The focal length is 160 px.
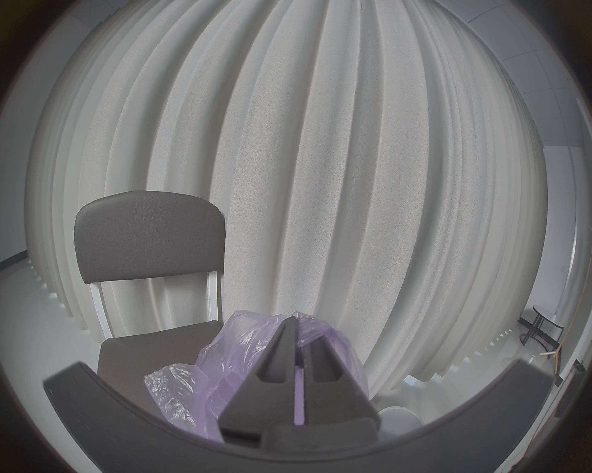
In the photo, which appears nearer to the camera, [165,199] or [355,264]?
[165,199]

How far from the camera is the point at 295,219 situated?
0.391m

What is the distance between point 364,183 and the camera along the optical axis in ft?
1.209

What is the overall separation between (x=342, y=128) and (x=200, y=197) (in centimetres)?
39.6

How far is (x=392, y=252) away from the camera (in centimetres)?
36.2

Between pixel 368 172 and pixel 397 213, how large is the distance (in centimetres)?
12.7

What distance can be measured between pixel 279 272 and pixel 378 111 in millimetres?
529

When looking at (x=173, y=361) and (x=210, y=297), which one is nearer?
(x=173, y=361)

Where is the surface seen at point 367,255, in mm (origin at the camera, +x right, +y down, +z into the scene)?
(194, 48, 408)

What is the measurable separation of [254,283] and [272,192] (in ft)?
0.805

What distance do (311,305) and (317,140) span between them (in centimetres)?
39.0

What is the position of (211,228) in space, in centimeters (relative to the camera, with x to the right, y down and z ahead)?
(-22.1, -2.4, 39.0)

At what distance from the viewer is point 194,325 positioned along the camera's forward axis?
41.2 cm

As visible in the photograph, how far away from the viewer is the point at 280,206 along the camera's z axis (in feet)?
1.293

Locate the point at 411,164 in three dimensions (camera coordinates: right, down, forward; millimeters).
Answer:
(285, -178, 317)

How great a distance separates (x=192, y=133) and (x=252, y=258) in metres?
0.366

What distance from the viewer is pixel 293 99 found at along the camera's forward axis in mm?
326

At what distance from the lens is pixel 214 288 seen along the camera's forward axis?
435 millimetres

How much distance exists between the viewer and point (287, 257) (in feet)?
1.367

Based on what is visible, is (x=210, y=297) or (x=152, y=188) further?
(x=210, y=297)

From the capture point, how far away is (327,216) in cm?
32.6
